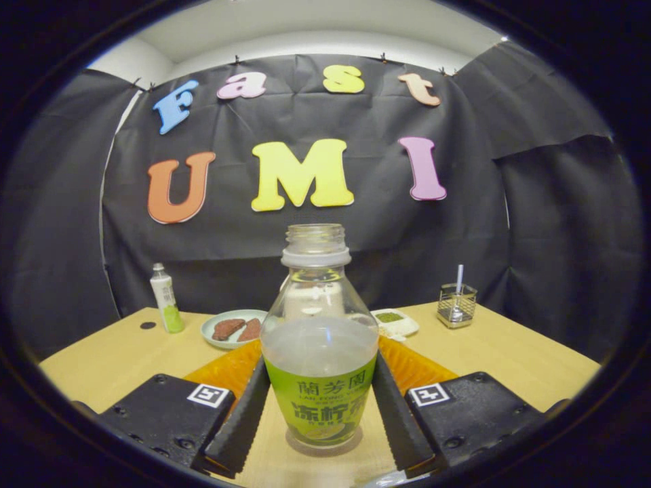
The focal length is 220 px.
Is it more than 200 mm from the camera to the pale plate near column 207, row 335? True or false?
True.
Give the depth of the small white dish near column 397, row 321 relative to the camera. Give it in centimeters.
47.4 cm.
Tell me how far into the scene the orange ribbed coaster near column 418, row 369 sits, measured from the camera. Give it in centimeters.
8.6 cm.
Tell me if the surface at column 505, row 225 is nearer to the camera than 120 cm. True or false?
True.
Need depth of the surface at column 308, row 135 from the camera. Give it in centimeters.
66.4 cm.
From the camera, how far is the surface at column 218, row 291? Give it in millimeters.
633 mm.
